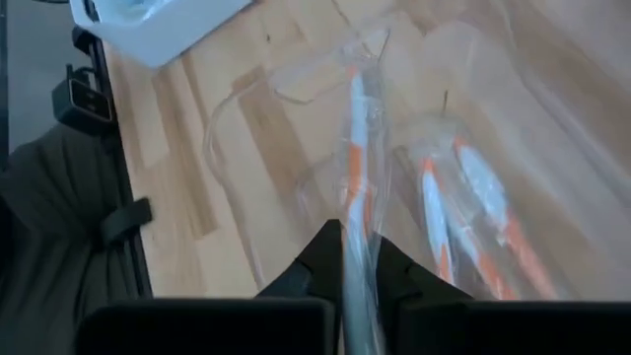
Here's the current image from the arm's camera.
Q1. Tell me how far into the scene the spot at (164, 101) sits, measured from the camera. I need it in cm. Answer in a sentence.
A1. Seen from the camera, the spot at (164, 101) lies at a depth of 36.3cm.

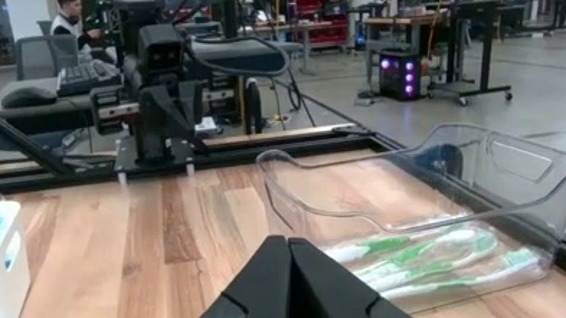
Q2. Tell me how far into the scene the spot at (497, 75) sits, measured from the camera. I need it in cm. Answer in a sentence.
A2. Seen from the camera, the spot at (497, 75) lies at a depth of 574.8cm.

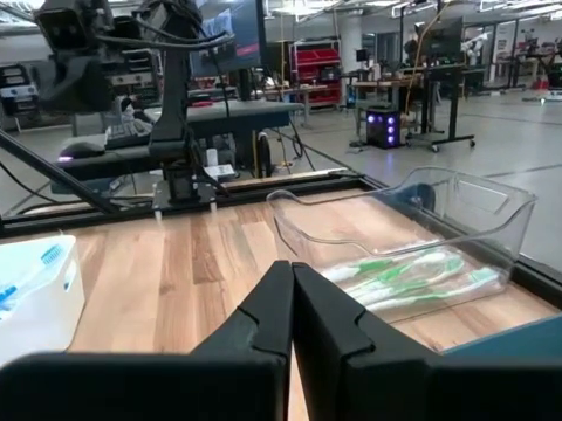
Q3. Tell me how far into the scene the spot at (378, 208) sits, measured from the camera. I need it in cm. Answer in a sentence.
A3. Seen from the camera, the spot at (378, 208) lies at a depth of 69.9cm.

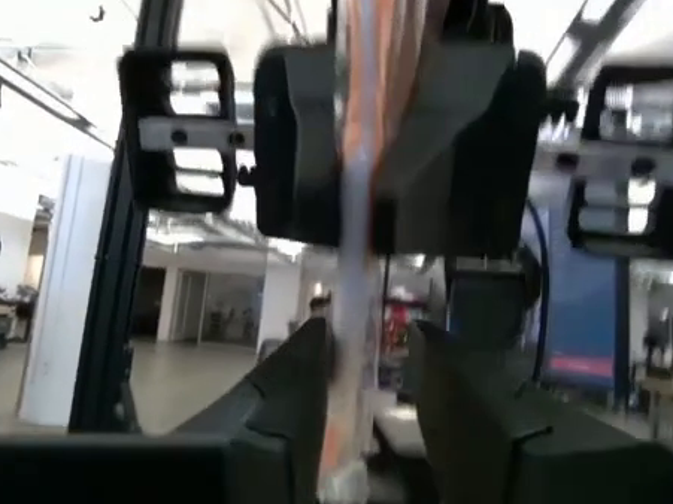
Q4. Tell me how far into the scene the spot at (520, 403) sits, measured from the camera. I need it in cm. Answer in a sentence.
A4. Seen from the camera, the spot at (520, 403) lies at a depth of 6.7cm.

